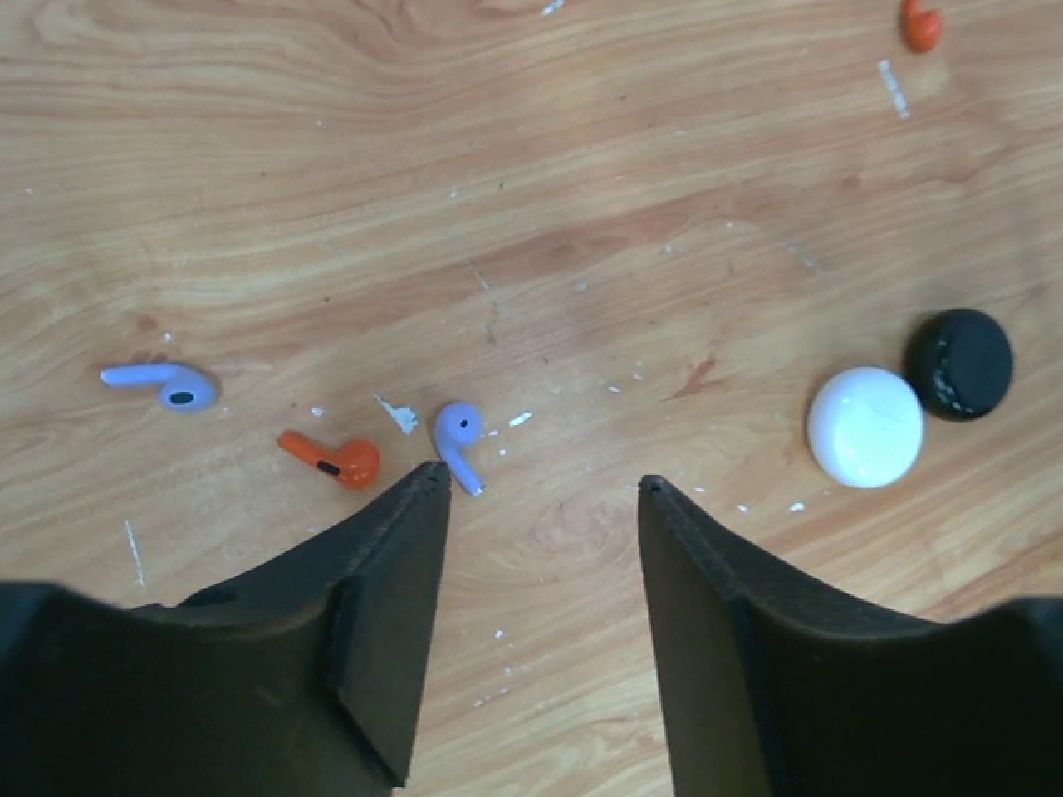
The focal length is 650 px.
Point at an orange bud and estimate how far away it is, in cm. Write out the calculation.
Location: (333, 457)
Edges: (296, 457), (378, 466)
Apparent span = √((378 - 296)² + (466 - 457)²) = 82 px
Real span ≈ 2.6 cm
Distance = focal length × real span / apparent span = 650 × 2.6 / 82 = 20.6 cm
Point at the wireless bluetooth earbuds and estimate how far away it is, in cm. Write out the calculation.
Location: (457, 442)
Edges: (458, 402), (458, 484)
Apparent span = 484 - 402 = 82 px
Real span ≈ 2.9 cm
Distance = focal length × real span / apparent span = 650 × 2.9 / 82 = 23.0 cm
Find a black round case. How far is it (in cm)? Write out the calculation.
Location: (959, 362)
Edges: (958, 309), (958, 420)
Apparent span = 420 - 309 = 111 px
Real span ≈ 4.7 cm
Distance = focal length × real span / apparent span = 650 × 4.7 / 111 = 27.5 cm
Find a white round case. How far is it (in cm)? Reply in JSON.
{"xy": [866, 427], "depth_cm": 25.6}
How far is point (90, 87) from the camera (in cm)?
19.7
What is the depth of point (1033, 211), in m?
0.304
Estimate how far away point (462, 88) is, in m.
0.229
